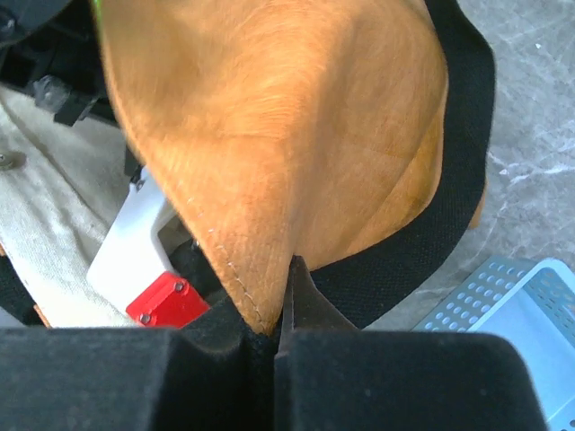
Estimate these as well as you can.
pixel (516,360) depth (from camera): 1.3 inches.
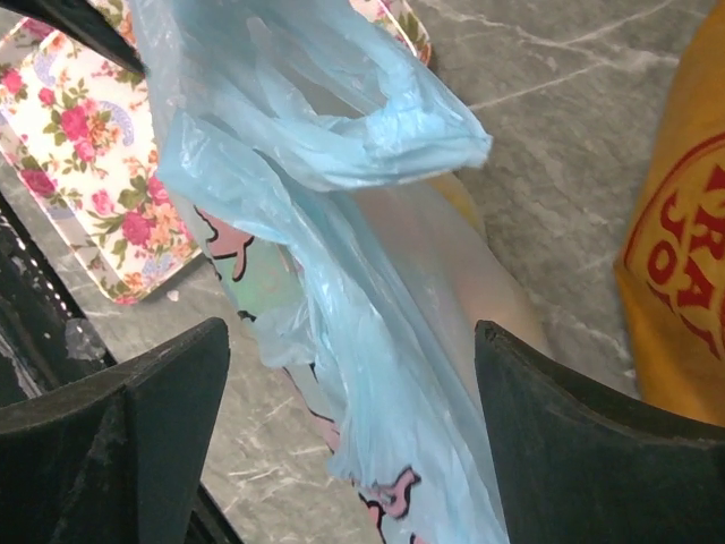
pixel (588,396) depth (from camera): 3.4 inches.
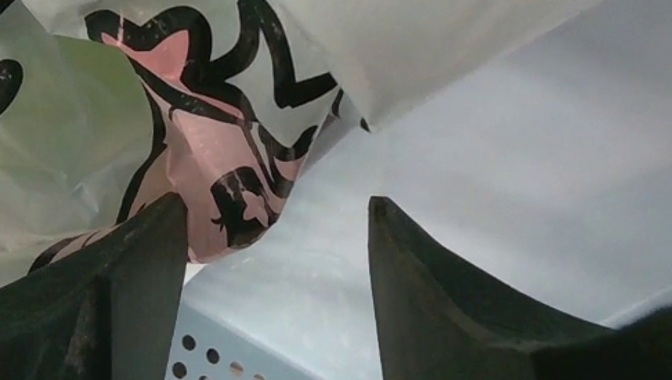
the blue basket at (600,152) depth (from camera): 9.6 inches.
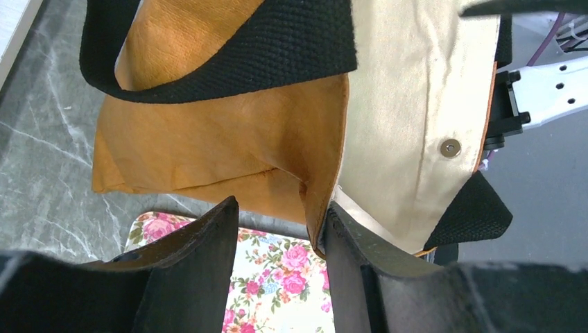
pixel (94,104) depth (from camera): 14.7 inches.
